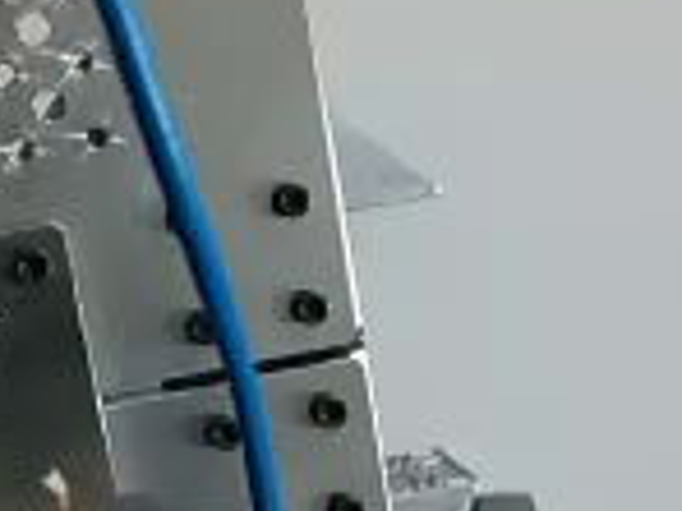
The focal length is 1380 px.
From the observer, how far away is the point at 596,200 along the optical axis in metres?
0.434

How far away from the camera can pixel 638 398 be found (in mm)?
445

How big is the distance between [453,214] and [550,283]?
3.9 centimetres

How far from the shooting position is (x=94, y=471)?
1.214 ft

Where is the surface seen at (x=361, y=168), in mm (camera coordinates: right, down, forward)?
(6, -25, 399)

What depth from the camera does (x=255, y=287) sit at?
38.1cm

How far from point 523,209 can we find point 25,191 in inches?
6.01

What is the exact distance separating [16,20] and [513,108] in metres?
0.150

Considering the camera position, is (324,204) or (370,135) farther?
(370,135)

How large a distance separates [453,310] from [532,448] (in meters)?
0.053

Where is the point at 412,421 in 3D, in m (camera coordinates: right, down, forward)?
(0.023, 0.053, 0.437)

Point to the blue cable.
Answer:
(154,135)

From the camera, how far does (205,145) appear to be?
1.231 ft

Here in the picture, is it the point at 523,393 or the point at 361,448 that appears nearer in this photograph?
the point at 361,448

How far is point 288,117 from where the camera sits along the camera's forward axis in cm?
37.9

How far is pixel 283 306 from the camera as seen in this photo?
38.3cm

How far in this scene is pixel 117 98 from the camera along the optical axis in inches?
14.55
